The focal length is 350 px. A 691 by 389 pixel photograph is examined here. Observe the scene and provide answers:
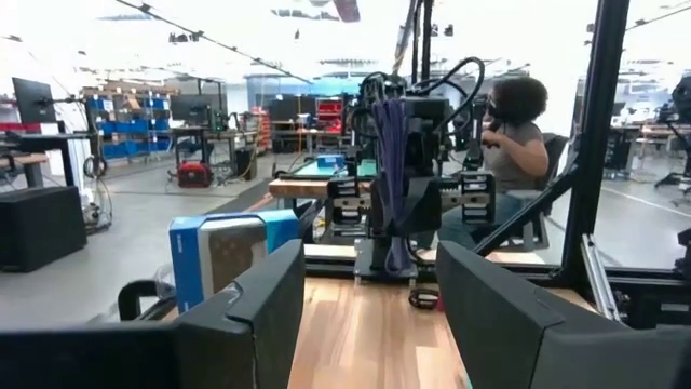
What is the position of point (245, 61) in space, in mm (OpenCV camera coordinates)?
(-1429, -1899, 4867)

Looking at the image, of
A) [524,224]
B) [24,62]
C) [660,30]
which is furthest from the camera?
[660,30]

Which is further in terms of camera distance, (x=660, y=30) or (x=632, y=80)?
(x=632, y=80)

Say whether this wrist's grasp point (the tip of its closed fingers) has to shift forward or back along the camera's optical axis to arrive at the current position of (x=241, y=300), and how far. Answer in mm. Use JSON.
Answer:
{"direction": "back", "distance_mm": 42}

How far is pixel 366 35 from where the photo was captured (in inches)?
185.66

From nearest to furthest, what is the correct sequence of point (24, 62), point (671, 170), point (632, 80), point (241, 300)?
point (241, 300) → point (24, 62) → point (632, 80) → point (671, 170)

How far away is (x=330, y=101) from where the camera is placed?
4.908 meters

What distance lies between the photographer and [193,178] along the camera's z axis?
453.6 cm

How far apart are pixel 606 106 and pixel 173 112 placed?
5.201 metres

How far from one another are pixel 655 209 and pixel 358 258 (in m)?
4.355

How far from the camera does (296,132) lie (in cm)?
500.7

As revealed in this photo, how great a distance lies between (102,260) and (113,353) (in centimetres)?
309.5

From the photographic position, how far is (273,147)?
5186 millimetres

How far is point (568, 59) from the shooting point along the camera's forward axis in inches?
170.17

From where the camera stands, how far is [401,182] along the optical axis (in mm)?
385

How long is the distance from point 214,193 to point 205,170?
416 mm

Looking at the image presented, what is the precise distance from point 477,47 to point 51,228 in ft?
15.561

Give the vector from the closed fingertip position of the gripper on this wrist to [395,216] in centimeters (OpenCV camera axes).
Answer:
(4.2, 0.2, 27.4)

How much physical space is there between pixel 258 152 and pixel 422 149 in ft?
16.159

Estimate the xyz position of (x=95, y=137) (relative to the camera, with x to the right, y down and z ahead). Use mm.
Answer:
(-2634, -618, 3612)

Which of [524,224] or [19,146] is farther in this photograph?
[19,146]

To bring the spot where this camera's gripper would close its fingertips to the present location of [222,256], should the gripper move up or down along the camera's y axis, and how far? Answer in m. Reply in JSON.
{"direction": "down", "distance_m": 0.069}

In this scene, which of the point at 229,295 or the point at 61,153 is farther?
the point at 61,153

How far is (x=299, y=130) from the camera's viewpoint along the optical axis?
5.008m

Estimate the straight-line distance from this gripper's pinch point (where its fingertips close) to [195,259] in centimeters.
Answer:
44.9

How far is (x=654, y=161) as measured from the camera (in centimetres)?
475.4

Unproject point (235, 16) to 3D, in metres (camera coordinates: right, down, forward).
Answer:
(-1.478, -2.379, 4.582)
